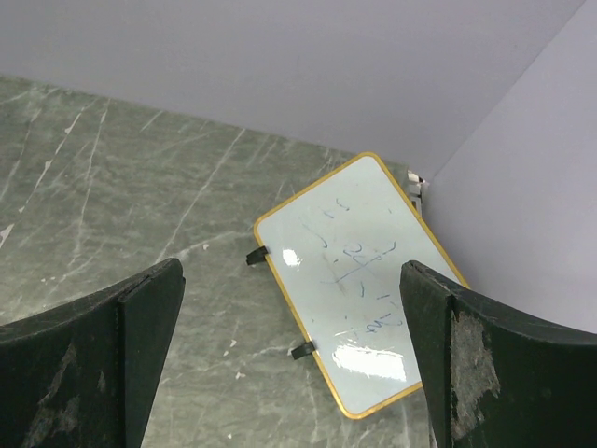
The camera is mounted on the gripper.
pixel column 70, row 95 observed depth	631 mm
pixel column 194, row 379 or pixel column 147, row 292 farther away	pixel column 194, row 379
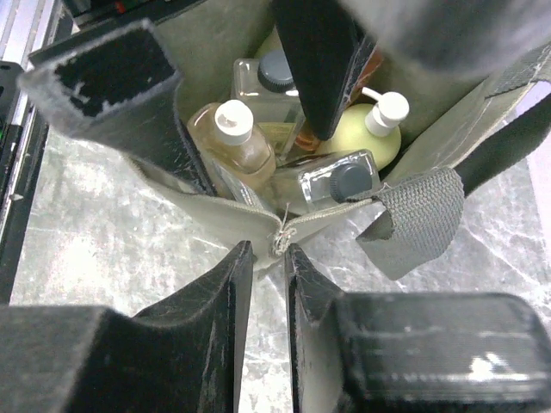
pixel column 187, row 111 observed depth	373 mm
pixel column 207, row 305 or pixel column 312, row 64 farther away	pixel column 312, row 64
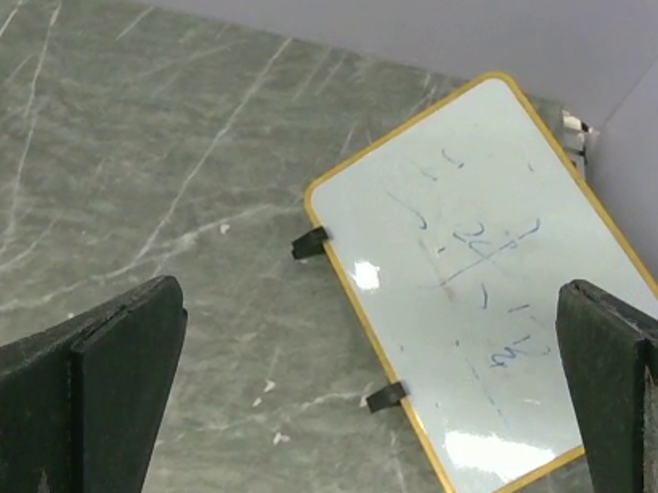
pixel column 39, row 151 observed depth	587 mm
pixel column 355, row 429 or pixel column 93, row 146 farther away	pixel column 93, row 146
